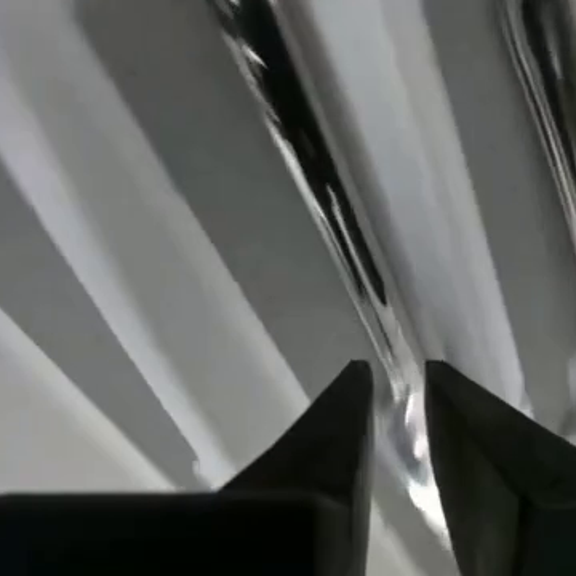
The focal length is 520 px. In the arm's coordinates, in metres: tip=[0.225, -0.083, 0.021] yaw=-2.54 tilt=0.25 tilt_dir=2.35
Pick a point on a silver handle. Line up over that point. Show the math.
Silver handle: pixel (325, 210)
Spot straight below the gripper: (379, 308)
Gap right in the image ≈ -0.012 m
Gap up in the image ≈ 0.027 m
Image right, in the arm's axes = (cos(yaw), sin(yaw)) = (cos(-2.54), sin(-2.54)) = (-0.824, -0.566)
Image up, in the arm's axes = (-sin(yaw), cos(yaw)) = (0.566, -0.824)
Move = gap right * image right + gap up * image up = -0.012 * (-0.824, -0.566) + 0.027 * (0.566, -0.824) = (0.025, -0.015) m
Target = tip + move = (0.225, -0.083) + (0.025, -0.015) = (0.250, -0.098) m
Distance to move = sqrt(0.025^2 + (-0.015)^2) = 0.029 m
Already lined up (within 0.02 m)? 0.029 >= 0.02, so no
